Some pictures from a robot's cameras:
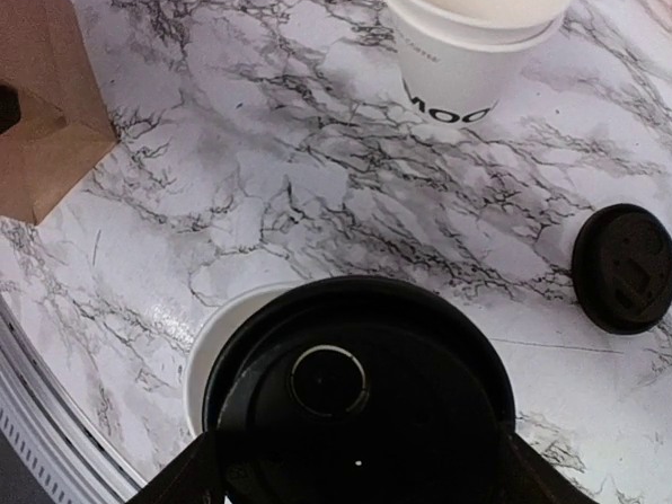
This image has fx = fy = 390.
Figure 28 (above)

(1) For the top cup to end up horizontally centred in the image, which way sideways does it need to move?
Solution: Left.
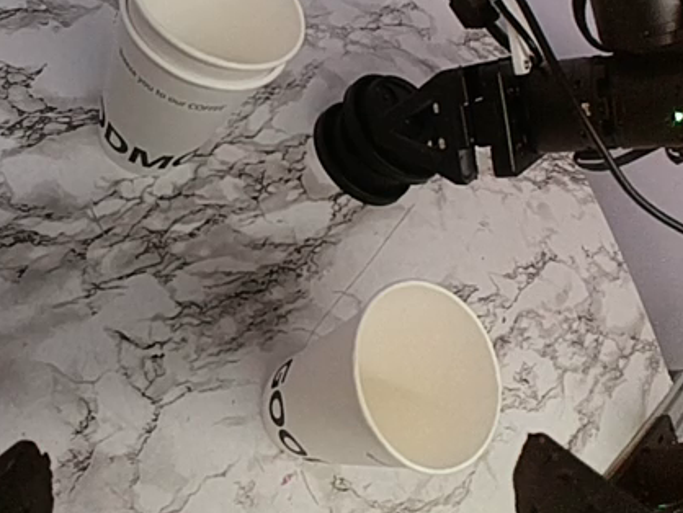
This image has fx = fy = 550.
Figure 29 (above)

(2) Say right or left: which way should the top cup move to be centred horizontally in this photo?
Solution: Right.
